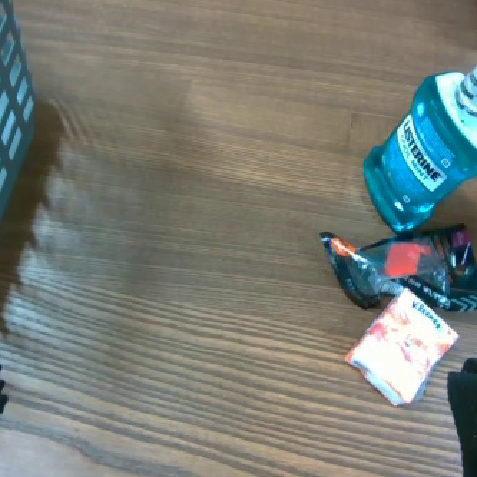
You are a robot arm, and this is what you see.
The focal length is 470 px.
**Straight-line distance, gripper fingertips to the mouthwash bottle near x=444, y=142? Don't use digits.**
Eleven inches.

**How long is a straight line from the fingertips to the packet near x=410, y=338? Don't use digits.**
Twelve inches.

